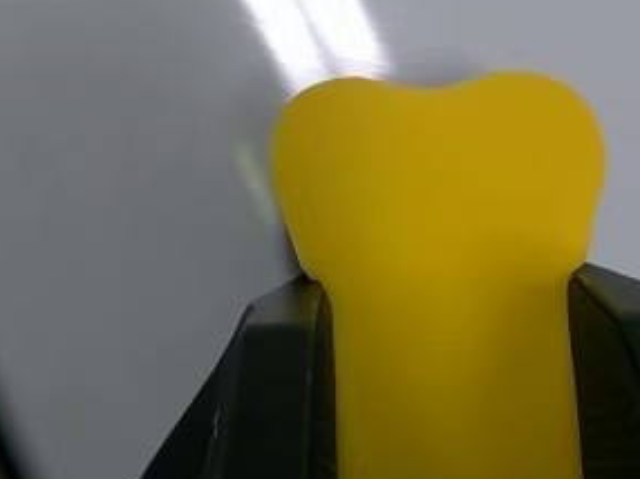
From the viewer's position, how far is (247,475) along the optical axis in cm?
6.6

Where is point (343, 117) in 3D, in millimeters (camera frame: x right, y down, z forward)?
(3, -13, 96)

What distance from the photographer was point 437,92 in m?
0.098

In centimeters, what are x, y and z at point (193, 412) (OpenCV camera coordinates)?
(-1.0, 1.4, 7.4)

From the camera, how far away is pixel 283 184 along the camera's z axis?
9.5 centimetres

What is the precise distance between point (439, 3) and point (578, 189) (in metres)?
0.037

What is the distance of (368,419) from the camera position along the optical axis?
8.9 cm

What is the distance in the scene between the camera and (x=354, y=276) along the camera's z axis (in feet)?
0.299

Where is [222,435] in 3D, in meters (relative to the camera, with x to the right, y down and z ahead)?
(-0.008, 0.015, 0.070)

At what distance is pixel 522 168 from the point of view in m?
0.096

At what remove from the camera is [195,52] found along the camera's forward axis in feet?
0.380

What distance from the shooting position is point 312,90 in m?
0.098

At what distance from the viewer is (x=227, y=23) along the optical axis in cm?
11.7
